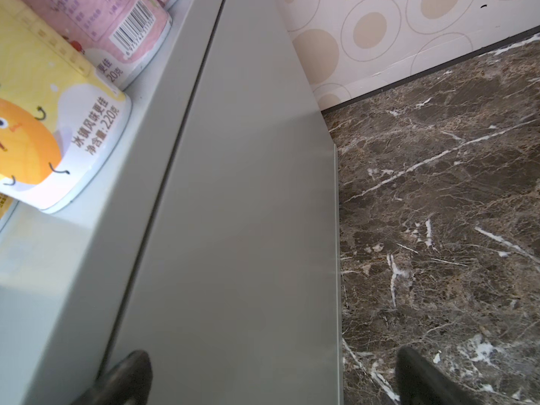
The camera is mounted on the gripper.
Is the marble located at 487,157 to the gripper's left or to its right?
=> right
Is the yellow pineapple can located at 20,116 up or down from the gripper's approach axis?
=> up
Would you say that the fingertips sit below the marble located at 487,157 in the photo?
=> yes
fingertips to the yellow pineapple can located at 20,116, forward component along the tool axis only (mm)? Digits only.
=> 40
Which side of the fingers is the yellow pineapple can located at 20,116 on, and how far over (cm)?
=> 9.3 to the left
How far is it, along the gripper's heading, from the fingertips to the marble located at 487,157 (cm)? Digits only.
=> 30.1
